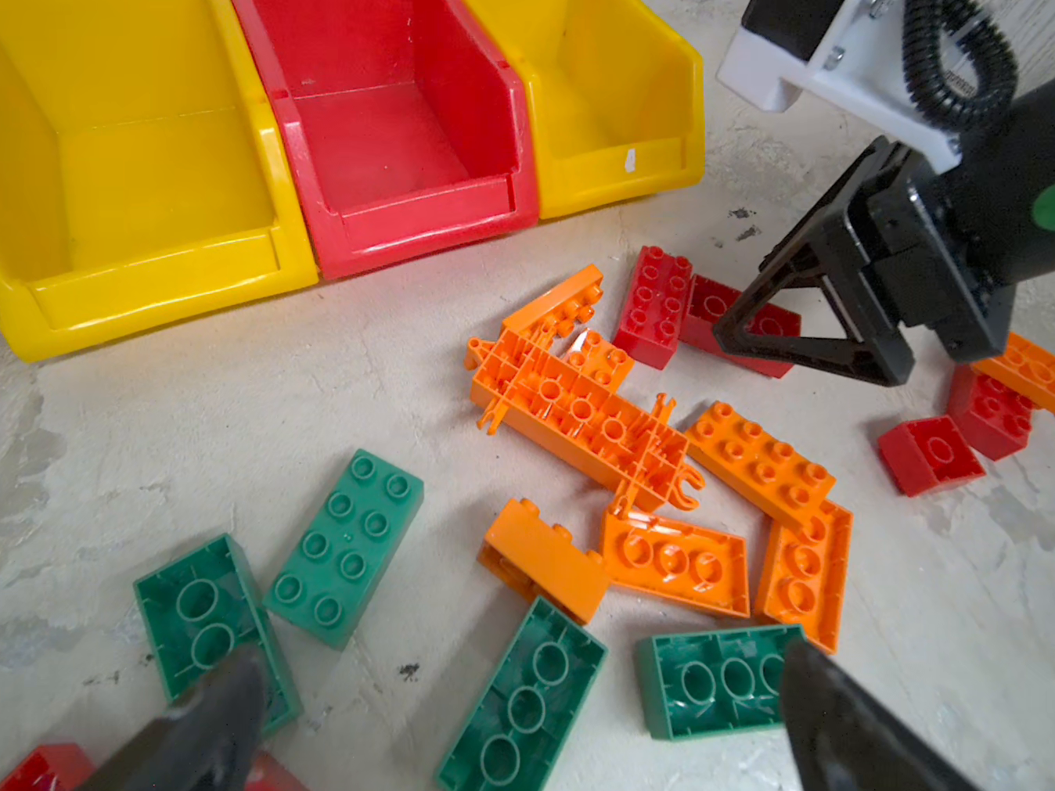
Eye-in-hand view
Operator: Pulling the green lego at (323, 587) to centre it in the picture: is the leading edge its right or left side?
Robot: right
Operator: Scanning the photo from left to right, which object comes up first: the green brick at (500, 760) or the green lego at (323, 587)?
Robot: the green lego
